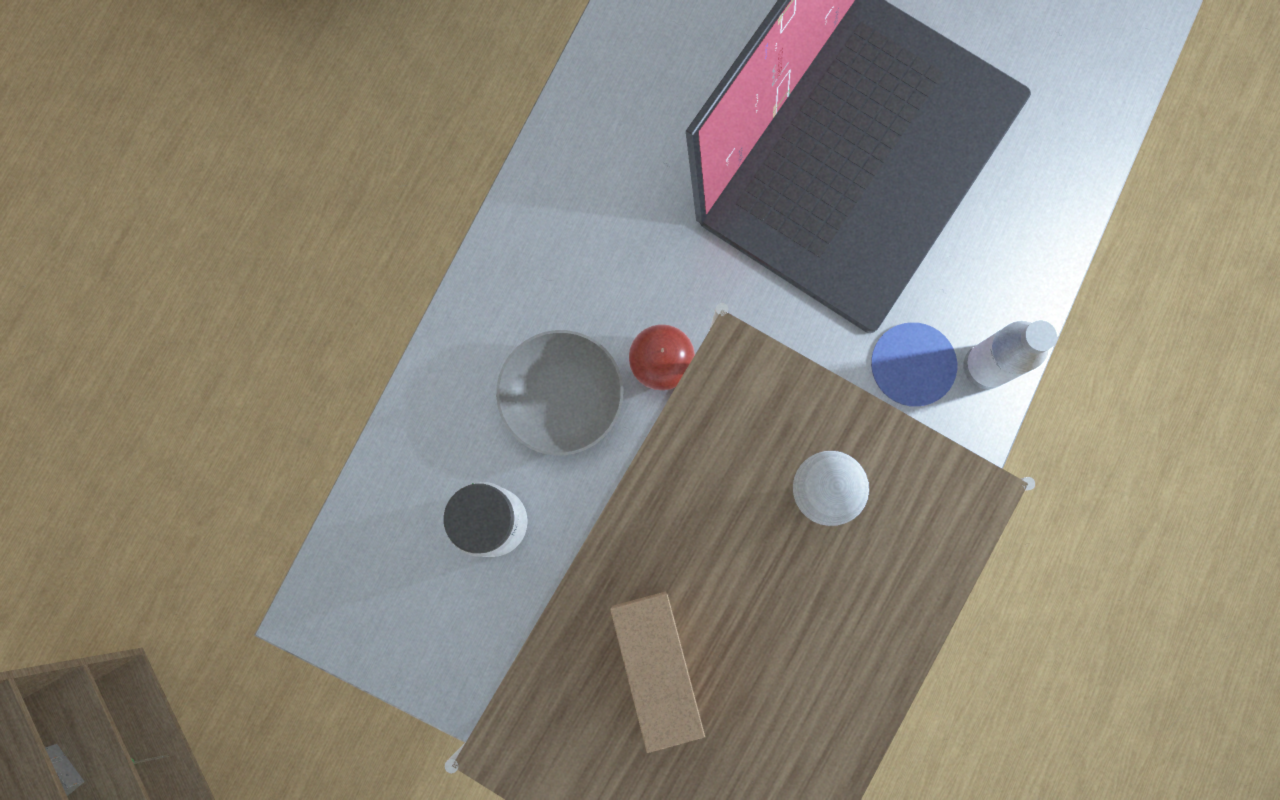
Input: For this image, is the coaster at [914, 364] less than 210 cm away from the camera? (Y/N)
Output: Y
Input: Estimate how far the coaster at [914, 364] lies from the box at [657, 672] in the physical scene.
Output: 54.0 cm
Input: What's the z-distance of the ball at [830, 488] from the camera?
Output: 74.4 cm
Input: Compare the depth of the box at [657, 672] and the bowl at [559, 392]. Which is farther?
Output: The bowl
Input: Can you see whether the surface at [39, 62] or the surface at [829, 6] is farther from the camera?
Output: The surface at [39, 62]
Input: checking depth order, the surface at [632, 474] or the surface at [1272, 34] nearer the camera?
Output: The surface at [632, 474]
